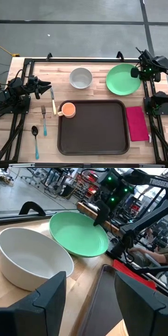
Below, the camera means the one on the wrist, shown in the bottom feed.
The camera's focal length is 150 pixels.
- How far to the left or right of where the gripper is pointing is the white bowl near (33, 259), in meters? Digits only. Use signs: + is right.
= -0.128
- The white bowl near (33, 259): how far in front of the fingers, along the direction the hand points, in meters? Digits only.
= 0.266
